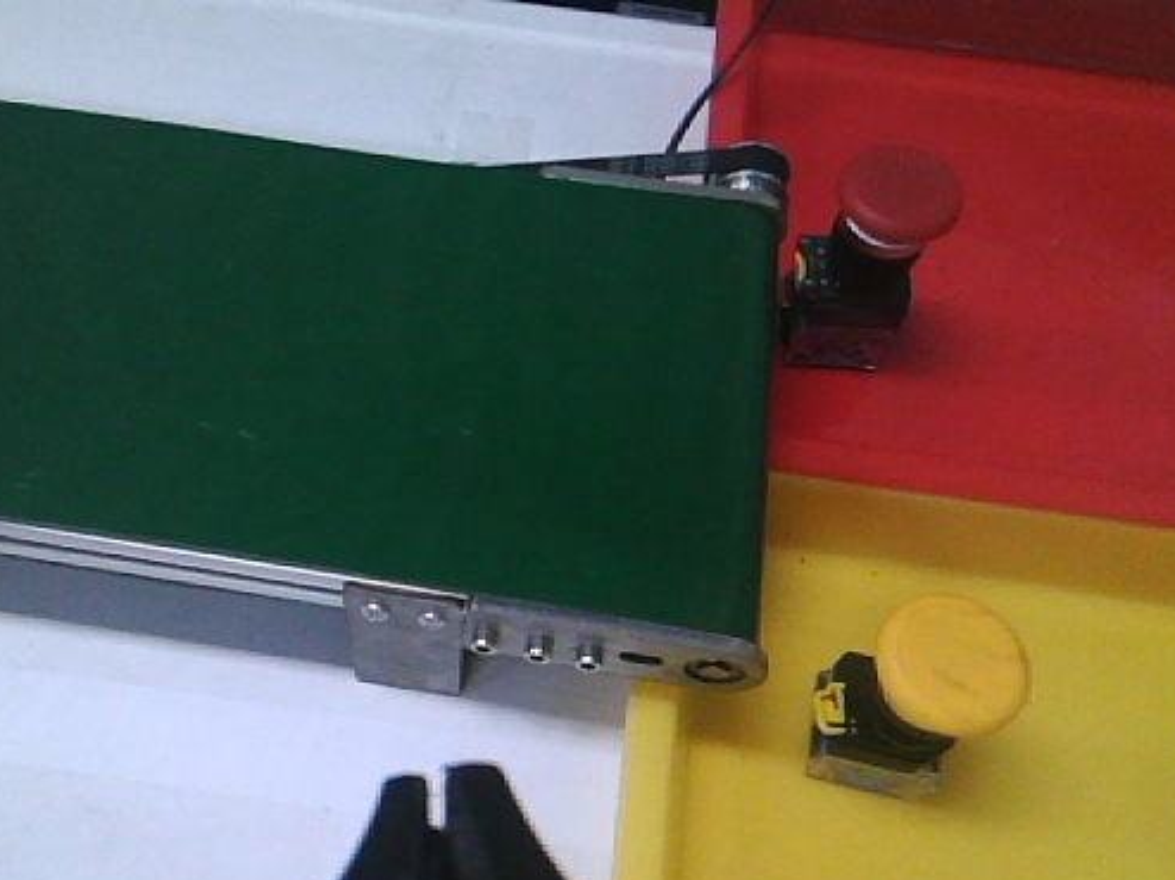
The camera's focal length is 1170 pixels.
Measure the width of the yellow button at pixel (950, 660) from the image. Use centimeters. roughly 4 cm
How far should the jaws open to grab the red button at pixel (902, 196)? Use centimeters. roughly 4 cm
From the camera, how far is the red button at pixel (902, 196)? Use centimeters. roughly 36 cm
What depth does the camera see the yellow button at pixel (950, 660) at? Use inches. roughly 12 in
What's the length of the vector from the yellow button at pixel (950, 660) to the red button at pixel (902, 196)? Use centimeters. roughly 15 cm
